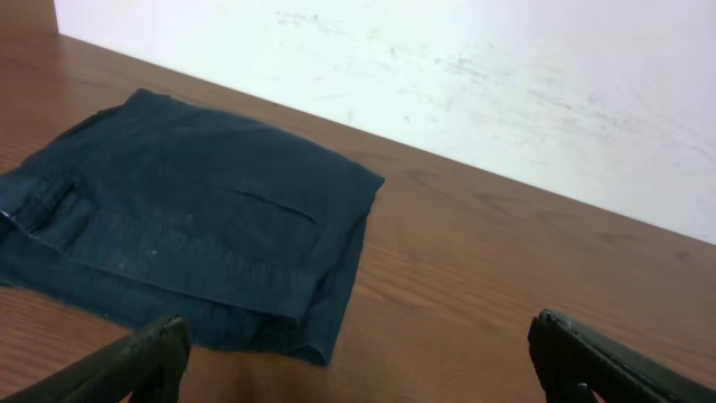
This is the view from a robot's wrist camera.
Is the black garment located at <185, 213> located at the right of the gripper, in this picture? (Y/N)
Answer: N
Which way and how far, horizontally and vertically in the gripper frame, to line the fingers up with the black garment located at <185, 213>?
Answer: Shift 13.0 cm left and 5.4 cm down.
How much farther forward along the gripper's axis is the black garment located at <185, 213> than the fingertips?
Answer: The black garment located at <185, 213>: 16.8 cm.
